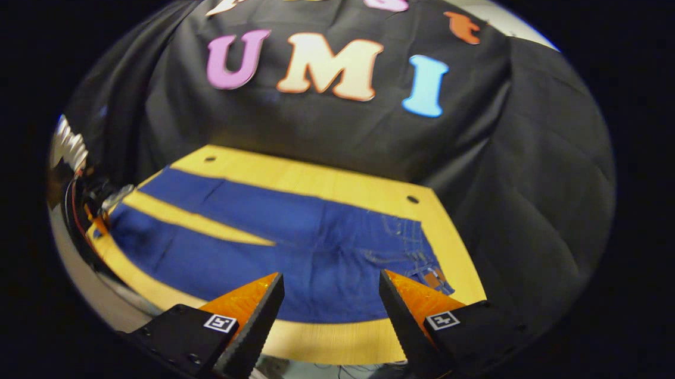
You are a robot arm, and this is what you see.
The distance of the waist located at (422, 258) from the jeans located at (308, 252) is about 26.0 centimetres.
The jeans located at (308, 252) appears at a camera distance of 35.9 centimetres.
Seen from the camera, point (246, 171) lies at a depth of 60.4 centimetres.
